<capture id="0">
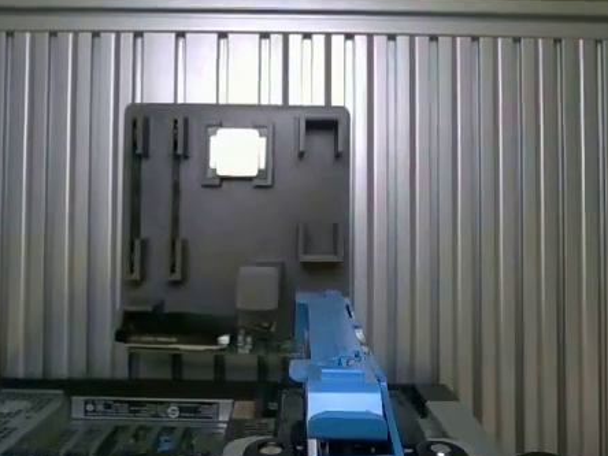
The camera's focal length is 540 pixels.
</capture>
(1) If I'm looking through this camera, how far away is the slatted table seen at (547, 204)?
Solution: Approximately 19.9 inches
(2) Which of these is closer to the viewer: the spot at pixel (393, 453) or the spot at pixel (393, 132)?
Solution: The spot at pixel (393, 453)
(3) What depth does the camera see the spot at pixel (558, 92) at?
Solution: Approximately 20.0 inches
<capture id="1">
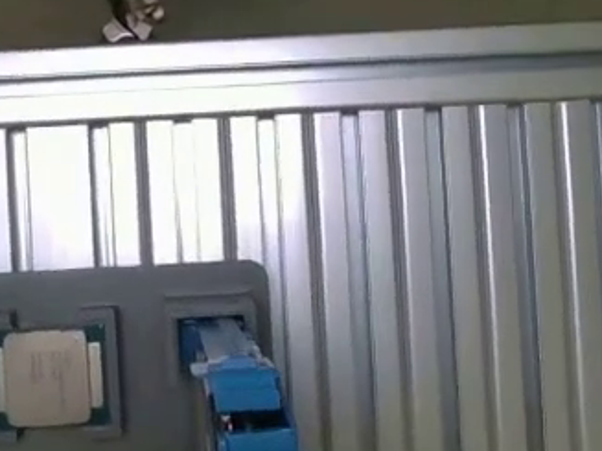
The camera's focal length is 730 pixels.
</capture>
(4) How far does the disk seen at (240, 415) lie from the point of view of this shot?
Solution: Approximately 7.3 inches
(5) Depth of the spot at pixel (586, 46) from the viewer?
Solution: Approximately 14.4 inches
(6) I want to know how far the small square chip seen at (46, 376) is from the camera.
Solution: Approximately 12.1 inches
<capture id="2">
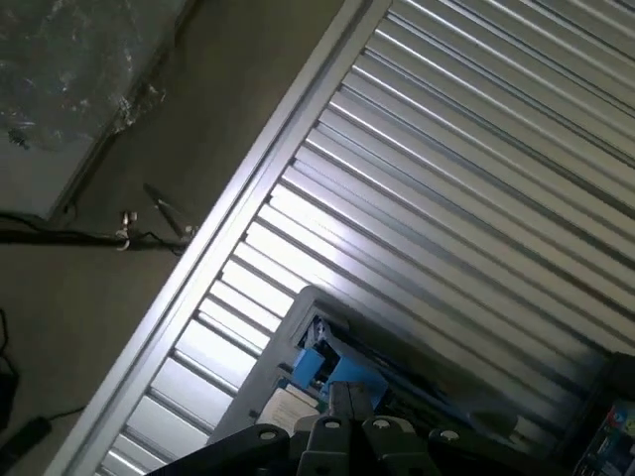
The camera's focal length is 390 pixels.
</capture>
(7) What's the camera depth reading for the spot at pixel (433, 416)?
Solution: Approximately 7.4 inches
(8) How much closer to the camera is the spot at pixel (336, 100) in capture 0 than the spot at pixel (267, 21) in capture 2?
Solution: 28.0 inches
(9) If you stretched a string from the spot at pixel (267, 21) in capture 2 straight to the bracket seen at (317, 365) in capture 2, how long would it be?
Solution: Approximately 50.6 inches
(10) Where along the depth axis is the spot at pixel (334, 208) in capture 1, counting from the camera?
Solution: Approximately 13.8 inches
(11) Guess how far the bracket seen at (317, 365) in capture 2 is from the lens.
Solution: Approximately 6.9 inches
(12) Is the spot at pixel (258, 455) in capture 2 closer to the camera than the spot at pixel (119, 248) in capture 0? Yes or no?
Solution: Yes
